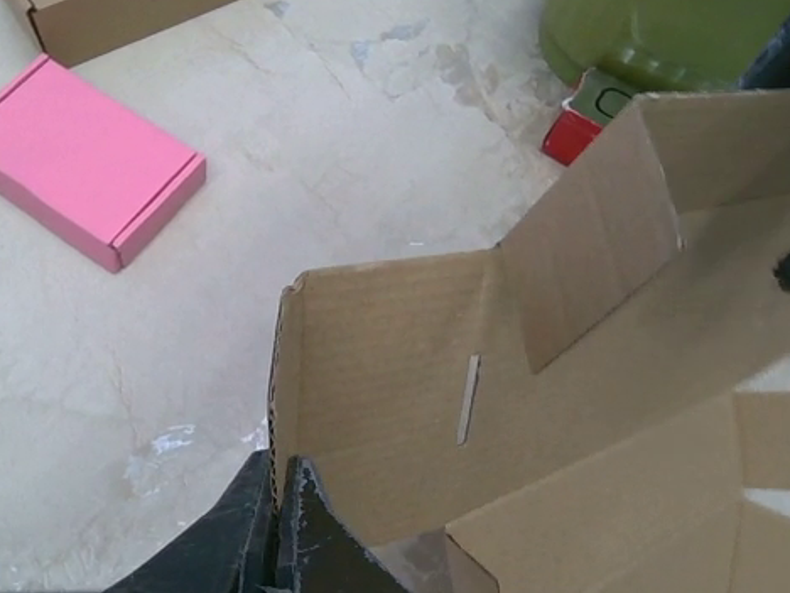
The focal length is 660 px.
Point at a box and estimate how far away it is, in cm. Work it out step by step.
Location: (56, 146)
Edge pixels: (36, 218), (117, 102)
Size in pixels = sqrt((117 - 36)^2 + (218 - 102)^2) = 141 px
Physical size: about 8.7 cm
Distance from the camera = focal length * physical size / size in pixels = 660 * 8.7 / 141 = 40.7 cm
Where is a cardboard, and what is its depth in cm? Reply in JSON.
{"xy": [85, 2], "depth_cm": 40.7}
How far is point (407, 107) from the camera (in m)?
0.46
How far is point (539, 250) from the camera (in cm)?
15.2
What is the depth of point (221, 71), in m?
0.45
